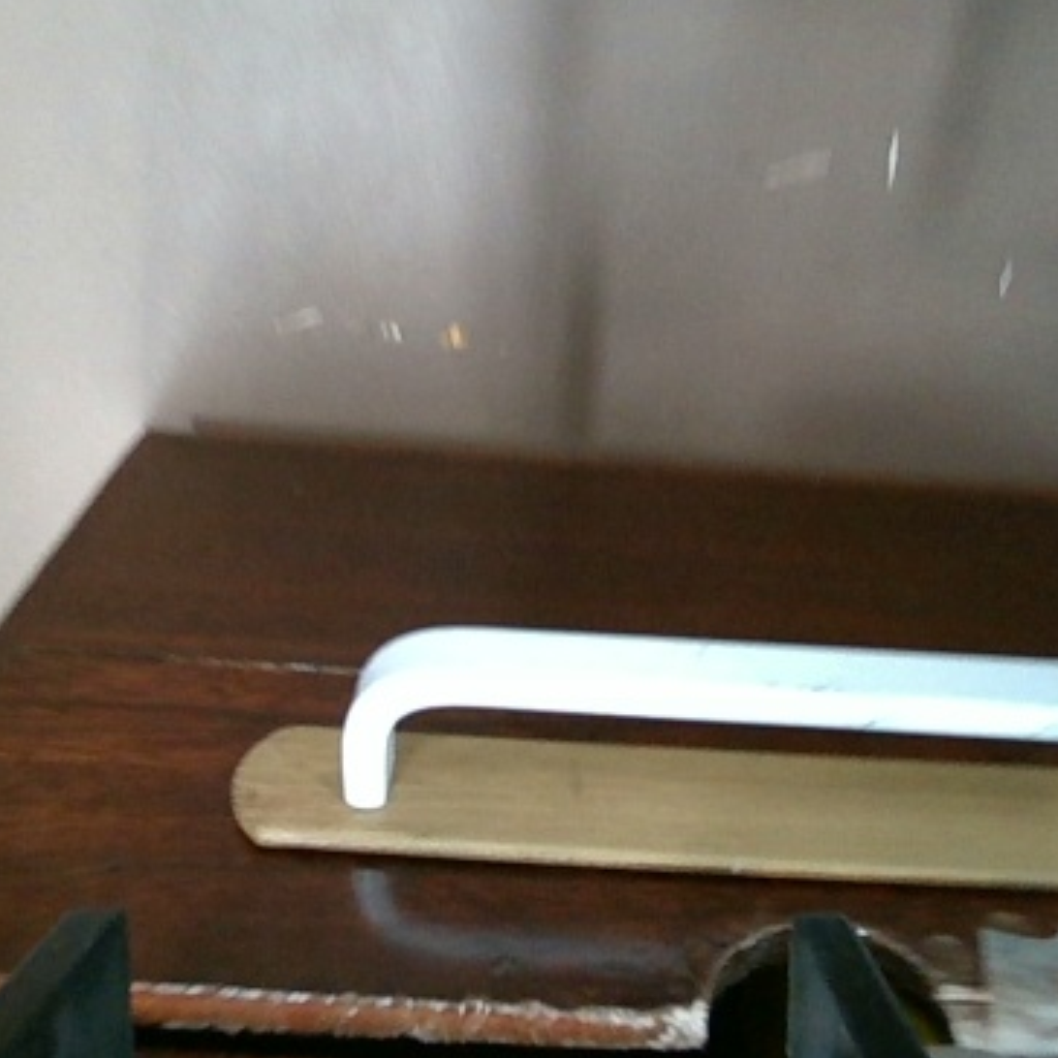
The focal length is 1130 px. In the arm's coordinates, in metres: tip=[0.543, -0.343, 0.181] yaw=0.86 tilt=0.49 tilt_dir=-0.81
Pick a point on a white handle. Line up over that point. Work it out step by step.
White handle: at (443, 667)
Going straight down, the gripper lands at: (479, 783)
Gap right in the image ≈ -0.005 m
Gap up in the image ≈ 0.025 m
Image right, in the arm's axes = (cos(yaw), sin(yaw)) = (cos(0.86), sin(0.86)) = (0.652, 0.758)
Image up, in the arm's axes = (-sin(yaw), cos(yaw)) = (-0.758, 0.652)
Move = gap right * image right + gap up * image up = -0.005 * (0.652, 0.758) + 0.025 * (-0.758, 0.652) = (-0.022, 0.013) m
Goal = tip + move = (0.543, -0.343) + (-0.022, 0.013) = (0.521, -0.330) m
Distance to move = sqrt((-0.022)^2 + 0.013^2) = 0.026 m
Lined up to begin with (within 0.02 m)? 0.026 >= 0.02, so no
